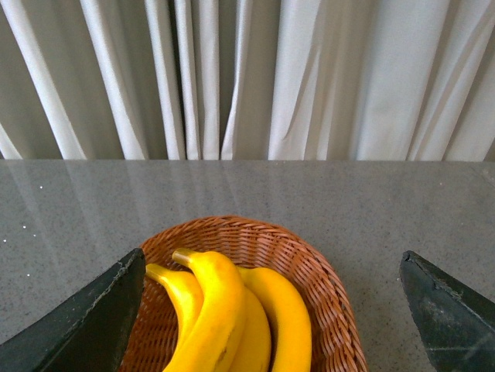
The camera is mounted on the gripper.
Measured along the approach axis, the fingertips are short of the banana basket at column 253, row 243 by 22.1cm.
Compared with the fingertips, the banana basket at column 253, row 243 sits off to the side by 0.2cm to the left.
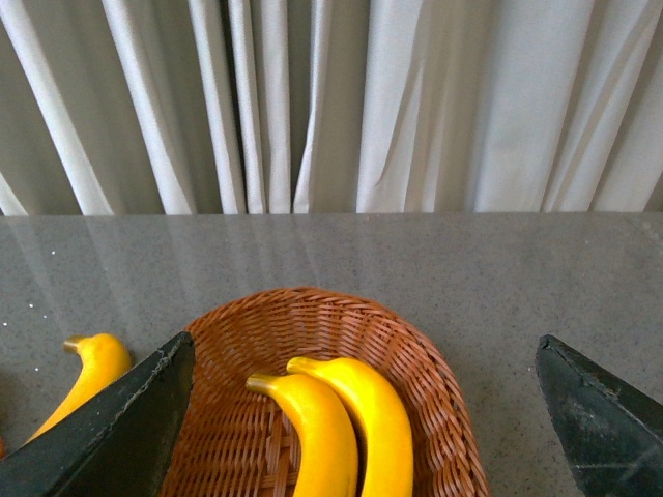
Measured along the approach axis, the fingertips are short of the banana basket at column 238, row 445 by 12.4cm.
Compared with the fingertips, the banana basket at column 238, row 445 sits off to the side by 8.0cm to the left.
